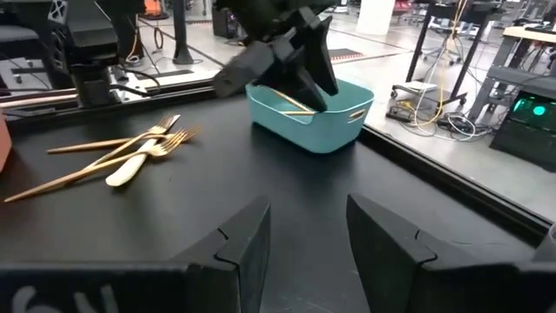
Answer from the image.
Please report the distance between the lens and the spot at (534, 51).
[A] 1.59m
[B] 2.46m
[B] 2.46m
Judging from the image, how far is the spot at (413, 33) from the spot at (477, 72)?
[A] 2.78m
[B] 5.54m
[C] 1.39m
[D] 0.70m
[A] 2.78m
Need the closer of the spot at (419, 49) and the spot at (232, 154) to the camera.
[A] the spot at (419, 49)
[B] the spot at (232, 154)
[B] the spot at (232, 154)
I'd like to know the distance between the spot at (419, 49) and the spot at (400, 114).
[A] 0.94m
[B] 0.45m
[A] 0.94m
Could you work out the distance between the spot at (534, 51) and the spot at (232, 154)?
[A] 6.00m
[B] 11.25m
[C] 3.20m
[C] 3.20m
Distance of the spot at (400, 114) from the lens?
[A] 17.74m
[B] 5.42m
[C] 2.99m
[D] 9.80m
[C] 2.99m
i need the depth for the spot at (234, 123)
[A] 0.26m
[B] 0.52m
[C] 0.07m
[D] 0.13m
[B] 0.52m
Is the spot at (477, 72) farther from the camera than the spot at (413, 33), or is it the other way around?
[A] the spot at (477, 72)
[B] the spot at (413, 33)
[B] the spot at (413, 33)
